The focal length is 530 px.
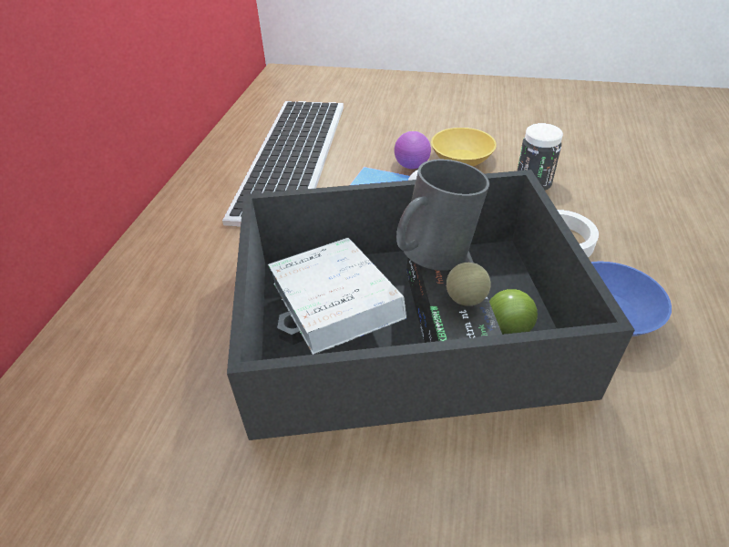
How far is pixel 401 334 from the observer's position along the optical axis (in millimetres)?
686

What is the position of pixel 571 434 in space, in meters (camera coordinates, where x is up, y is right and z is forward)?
(-0.174, 0.225, 0.579)

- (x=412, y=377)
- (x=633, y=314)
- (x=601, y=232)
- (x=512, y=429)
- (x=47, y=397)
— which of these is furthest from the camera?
(x=601, y=232)

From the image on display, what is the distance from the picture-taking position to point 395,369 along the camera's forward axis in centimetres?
52.8

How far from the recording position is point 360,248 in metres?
0.794

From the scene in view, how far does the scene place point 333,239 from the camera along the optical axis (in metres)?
0.777

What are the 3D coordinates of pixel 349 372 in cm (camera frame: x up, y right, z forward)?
(-9.7, -1.5, 52.2)

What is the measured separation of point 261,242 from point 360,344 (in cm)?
21.5

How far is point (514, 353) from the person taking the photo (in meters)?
0.532

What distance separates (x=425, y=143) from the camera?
94.0cm

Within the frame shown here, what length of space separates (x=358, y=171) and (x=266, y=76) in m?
0.503

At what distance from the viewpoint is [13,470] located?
56.5cm

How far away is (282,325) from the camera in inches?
26.55

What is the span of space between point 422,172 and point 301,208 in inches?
7.18

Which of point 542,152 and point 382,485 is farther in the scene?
point 542,152

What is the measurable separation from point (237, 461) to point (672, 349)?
0.535 m

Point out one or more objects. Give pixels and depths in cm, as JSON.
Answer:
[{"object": "bowl", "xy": [464, 145], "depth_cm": 102.1}, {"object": "keyboard", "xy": [290, 152], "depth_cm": 100.6}, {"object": "mug", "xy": [442, 213], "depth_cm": 61.1}, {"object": "ball", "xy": [468, 283], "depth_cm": 59.3}]

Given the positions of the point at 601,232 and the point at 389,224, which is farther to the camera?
the point at 601,232
